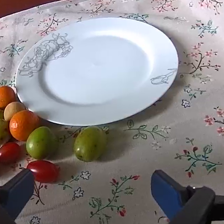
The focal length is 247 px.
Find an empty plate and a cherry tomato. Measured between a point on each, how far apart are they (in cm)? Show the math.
Empty plate: at (161, 78), depth ≈ 26.5 cm
Cherry tomato: at (44, 170), depth ≈ 21.7 cm
Gap in the image plane ≈ 15.1 cm
Depth gap = 26.5 − 21.7 = 4.8 cm
Total distance = √(gap in the image plane² + depth gap²) = √(15.1² + 4.8²) = 15.8 cm
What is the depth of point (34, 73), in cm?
31.5
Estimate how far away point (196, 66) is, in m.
0.288
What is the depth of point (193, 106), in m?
0.249
